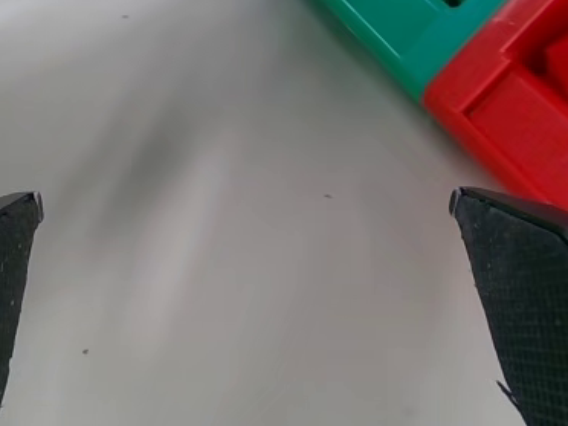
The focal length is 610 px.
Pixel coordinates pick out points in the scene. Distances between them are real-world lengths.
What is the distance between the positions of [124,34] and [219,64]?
4.6 cm

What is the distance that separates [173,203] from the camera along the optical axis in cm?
21.2

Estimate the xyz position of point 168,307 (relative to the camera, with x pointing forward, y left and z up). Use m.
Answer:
(0.189, 0.036, -0.030)

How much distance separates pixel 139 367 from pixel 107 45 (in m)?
0.145

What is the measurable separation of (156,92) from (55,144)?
49 mm

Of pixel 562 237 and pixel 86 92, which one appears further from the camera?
pixel 86 92

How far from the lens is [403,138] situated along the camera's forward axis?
0.768 feet

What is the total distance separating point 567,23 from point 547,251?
5.31 inches

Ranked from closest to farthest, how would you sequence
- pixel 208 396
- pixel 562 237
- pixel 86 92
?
pixel 562 237 < pixel 208 396 < pixel 86 92

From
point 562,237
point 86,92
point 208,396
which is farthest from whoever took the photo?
point 86,92

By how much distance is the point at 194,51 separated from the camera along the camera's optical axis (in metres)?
0.262

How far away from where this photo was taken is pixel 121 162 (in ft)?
0.720

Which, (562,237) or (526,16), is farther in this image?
(526,16)

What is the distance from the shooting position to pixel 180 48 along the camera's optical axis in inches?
10.29

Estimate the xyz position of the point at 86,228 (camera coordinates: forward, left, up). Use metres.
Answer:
(0.203, 0.068, -0.005)

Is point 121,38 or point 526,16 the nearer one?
point 526,16

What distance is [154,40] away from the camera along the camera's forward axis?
0.262 meters

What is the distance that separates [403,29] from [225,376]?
0.134 metres

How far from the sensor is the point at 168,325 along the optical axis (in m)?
0.186

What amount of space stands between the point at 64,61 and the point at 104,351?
5.03 inches

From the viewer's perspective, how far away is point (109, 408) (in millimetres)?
170

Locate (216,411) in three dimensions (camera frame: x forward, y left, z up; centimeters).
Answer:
(17.2, 1.9, -5.5)

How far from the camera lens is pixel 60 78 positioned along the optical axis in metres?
0.235
